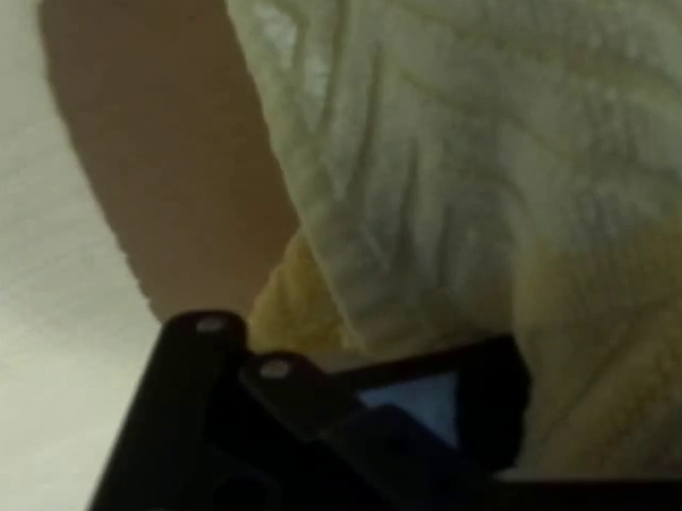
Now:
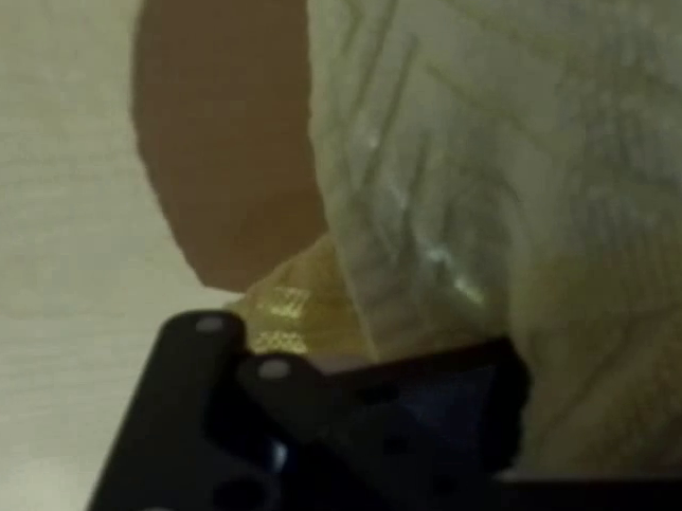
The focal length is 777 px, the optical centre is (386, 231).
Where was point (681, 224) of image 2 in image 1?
moved
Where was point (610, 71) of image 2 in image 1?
moved
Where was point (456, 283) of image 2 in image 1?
moved
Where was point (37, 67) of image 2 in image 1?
out of view
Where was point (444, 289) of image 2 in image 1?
moved
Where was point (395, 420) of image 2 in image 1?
on the gripper
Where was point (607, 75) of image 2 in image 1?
moved
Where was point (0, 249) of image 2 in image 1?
out of view
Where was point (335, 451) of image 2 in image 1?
on the gripper
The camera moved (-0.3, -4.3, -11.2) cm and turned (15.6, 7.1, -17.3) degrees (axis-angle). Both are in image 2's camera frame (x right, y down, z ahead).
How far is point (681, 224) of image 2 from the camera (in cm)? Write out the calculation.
In image 1: it moved, so can't triangulate
Estimated depth ≈ 11.0 cm
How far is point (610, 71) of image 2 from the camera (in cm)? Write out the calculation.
In image 1: it moved, so can't triangulate
Estimated depth ≈ 11.0 cm
